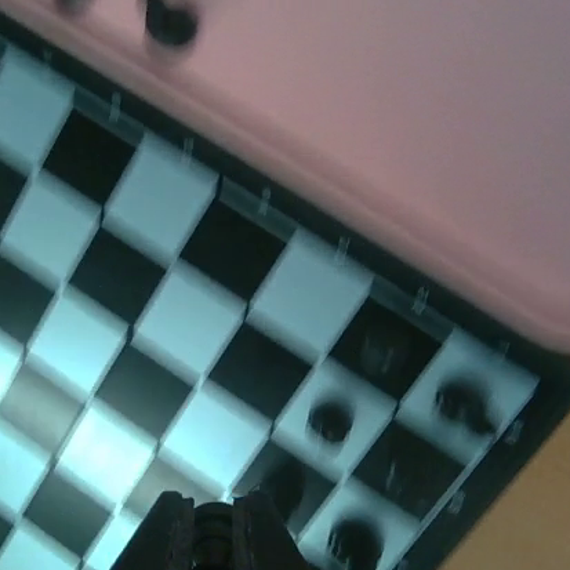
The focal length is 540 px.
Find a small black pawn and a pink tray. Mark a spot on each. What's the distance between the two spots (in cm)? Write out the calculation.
Small black pawn: pixel (330, 420), depth ≈ 19.3 cm
Pink tray: pixel (475, 131), depth ≈ 18.6 cm
Gap in the image plane ≈ 11.2 cm
Depth gap = 19.3 - 18.6 = 0.7 cm
Straight-line distance = √(gap in the image plane² + depth gap²) = √(11.2² + 0.7²) = 11.2 cm
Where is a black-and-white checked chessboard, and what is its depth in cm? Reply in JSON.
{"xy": [48, 323], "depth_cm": 21.1}
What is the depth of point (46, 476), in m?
0.220
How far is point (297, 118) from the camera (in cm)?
19.6
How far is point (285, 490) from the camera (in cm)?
20.1
